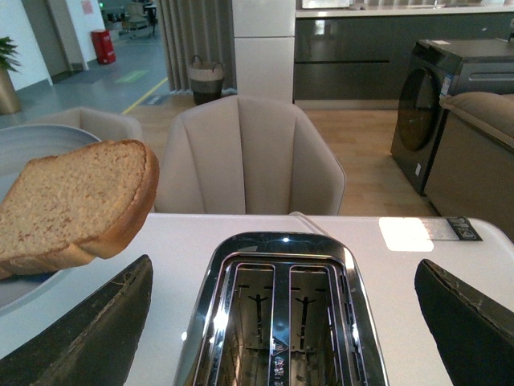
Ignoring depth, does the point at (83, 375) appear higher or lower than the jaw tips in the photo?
lower
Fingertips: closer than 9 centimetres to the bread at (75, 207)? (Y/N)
N
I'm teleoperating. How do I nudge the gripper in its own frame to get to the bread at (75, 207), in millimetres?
left by 131 millimetres, down by 44 millimetres, forward by 106 millimetres
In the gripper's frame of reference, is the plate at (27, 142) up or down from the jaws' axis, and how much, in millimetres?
down by 37 millimetres
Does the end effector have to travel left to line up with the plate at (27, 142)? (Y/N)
Y
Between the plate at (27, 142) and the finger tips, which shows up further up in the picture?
the plate at (27, 142)
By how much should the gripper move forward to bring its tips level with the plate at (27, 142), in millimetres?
210 millimetres
